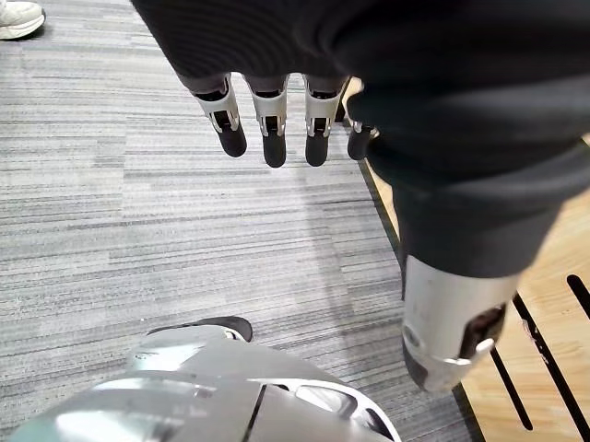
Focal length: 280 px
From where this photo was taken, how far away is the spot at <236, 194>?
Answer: about 683 millimetres
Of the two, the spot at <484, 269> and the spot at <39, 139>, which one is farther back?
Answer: the spot at <39, 139>
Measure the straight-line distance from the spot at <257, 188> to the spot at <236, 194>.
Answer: about 57 millimetres
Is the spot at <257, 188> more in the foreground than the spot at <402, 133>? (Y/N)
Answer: N
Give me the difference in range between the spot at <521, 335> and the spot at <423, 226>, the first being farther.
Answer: about 330 millimetres
